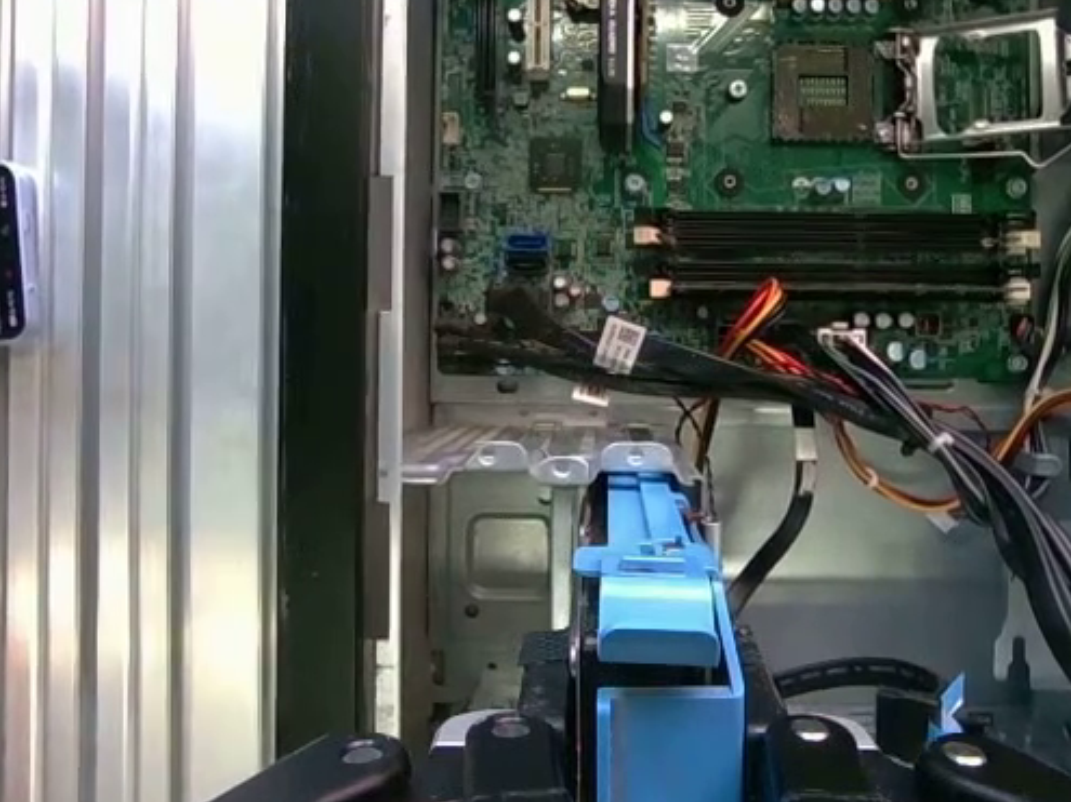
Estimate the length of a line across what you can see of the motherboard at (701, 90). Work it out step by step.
Physical size ≈ 23.9 cm
Opposite edges: (442, 90), (1037, 90)
Size in the image = 1037 - 442 = 595 px
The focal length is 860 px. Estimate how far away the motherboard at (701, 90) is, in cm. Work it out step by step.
Distance = focal length * physical size / size in the image = 860 * 23.9 / 595 = 34.5 cm
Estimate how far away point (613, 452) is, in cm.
22.1
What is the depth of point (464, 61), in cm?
35.4
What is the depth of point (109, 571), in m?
0.367
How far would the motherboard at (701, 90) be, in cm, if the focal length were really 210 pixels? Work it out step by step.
Distance = focal length * physical size / size in the image = 210 * 23.9 / 595 = 8.4 cm
